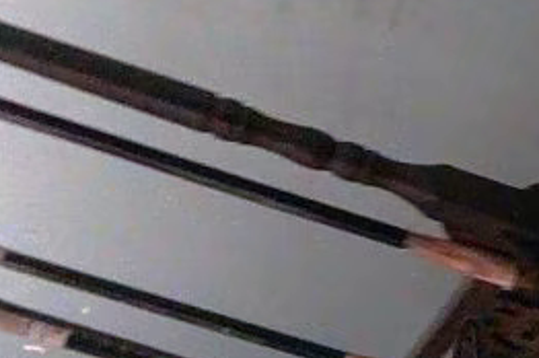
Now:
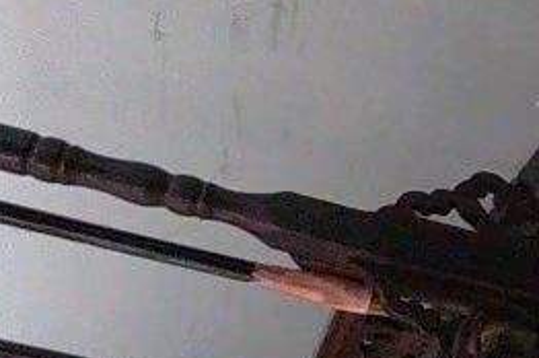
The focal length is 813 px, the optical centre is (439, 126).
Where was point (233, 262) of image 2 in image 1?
[385, 227]
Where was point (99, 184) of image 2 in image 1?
[273, 145]
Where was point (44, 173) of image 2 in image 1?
[223, 132]
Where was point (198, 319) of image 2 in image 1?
[278, 289]
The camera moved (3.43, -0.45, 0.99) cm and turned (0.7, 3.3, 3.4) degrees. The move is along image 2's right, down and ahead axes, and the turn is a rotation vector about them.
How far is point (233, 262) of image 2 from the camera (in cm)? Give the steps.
In image 1: (385, 227)
Lens distortion: small
Without the rotation = (385, 227) rotated by (-0.7, -3.3, -3.4) degrees = (344, 242)
Shift in x = 344 - 233 = 111 px
Pixels from centre = 344 - 439 = -95 px
Depth = (focal length * move right - pixels from centre * move ahead) / shift = (813 * 3.43 - (-95) * 0.99) / 111 = (2788.59 - (-94.05)) / 111 = 2882.64 / 111 = 26.0 cm
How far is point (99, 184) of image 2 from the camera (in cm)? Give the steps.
In image 1: (273, 145)
Lens distortion: small
Without the rotation = (273, 145) rotated by (-0.7, -3.3, -3.4) degrees = (225, 167)
Shift in x = 225 - 99 = 126 px
Pixels from centre = 225 - 439 = -214 px
Depth = (focal length * move right - pixels from centre * move ahead) / shift = (813 * 3.43 - (-214) * 0.99) / 126 = (2788.59 - (-211.86)) / 126 = 3000.45 / 126 = 23.8 cm
